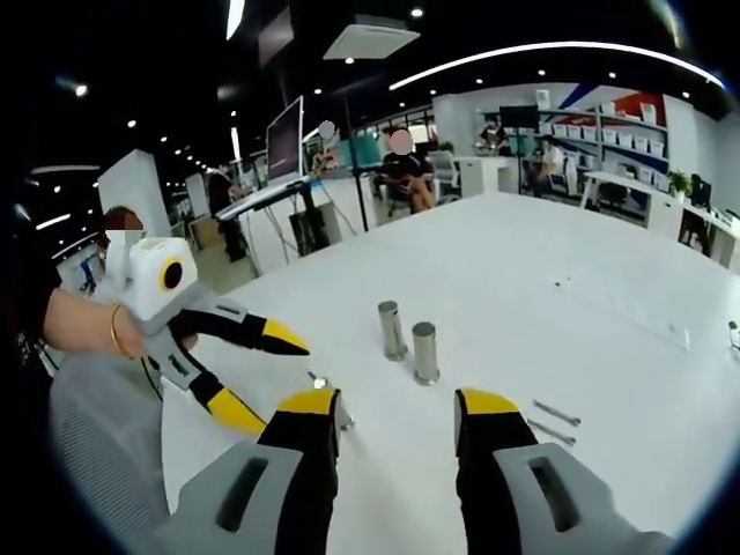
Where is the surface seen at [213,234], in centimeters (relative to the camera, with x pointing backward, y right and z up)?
(-375.5, -326.4, 91.6)

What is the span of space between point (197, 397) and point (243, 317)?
9.2 cm

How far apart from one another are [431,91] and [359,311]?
651.2 centimetres

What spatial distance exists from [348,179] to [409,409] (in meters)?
2.050

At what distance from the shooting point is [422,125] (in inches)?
196.68

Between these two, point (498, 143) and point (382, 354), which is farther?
point (498, 143)

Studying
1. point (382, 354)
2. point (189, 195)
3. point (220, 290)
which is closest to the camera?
point (382, 354)

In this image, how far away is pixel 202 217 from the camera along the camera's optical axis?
3.510 m

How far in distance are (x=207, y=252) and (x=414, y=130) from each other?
5194 mm

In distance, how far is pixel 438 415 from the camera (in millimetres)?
188

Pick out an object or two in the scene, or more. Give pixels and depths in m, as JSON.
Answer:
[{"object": "bare pins", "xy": [393, 331], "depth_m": 0.238}]

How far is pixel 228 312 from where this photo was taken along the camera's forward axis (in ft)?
0.634

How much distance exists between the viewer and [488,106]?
417.7 cm

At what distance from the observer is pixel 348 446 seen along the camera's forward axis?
17.1 cm

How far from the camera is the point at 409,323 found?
0.304 m

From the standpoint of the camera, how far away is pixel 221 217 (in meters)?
0.479

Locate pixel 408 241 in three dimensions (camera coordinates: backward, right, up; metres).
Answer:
(-0.547, 0.052, 0.093)

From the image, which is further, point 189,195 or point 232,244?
point 189,195
